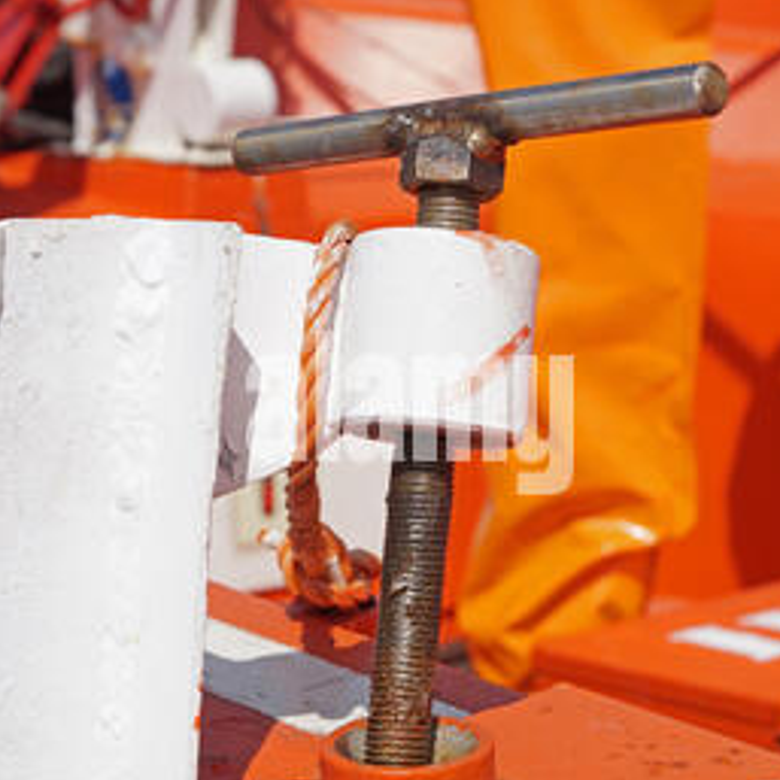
Query: how far the white painted bracket at (x=107, y=511) from the hex nut at (x=450, y=168)
Round it.
Result: 8 inches
Query: What depth does the camera see the hex nut at (x=450, y=168) at? Round it.
Result: 44 inches
Query: Give the 3D distance separating the weathered metal bolt at (x=453, y=204) and the threaded metal rod at (x=414, y=562). Round it.
Result: 6 inches
